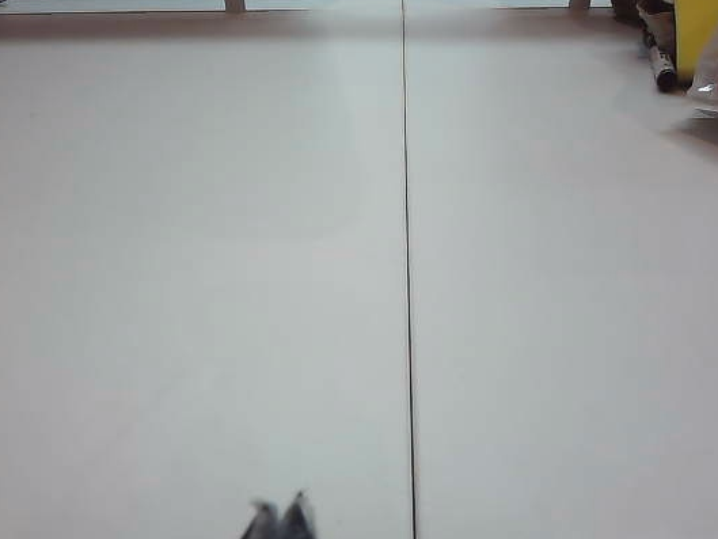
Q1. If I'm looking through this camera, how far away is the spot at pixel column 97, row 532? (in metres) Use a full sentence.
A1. The scene depth at the spot at pixel column 97, row 532 is 0.217 m.

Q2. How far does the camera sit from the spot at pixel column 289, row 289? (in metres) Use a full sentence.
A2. Relative to the camera, the spot at pixel column 289, row 289 sits at a depth of 0.324 m.

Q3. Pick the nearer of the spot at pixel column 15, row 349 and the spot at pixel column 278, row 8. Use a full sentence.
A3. Between the spot at pixel column 15, row 349 and the spot at pixel column 278, row 8, the one that comes first in depth is the spot at pixel column 15, row 349.

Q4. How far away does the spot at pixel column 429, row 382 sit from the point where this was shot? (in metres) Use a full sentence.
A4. In camera coordinates, the spot at pixel column 429, row 382 has a depth of 0.272 m.

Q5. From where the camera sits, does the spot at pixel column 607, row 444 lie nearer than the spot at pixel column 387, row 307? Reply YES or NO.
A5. YES

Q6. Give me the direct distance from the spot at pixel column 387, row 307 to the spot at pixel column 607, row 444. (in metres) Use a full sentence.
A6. The Euclidean distance from the spot at pixel column 387, row 307 to the spot at pixel column 607, row 444 measures 0.117 m.

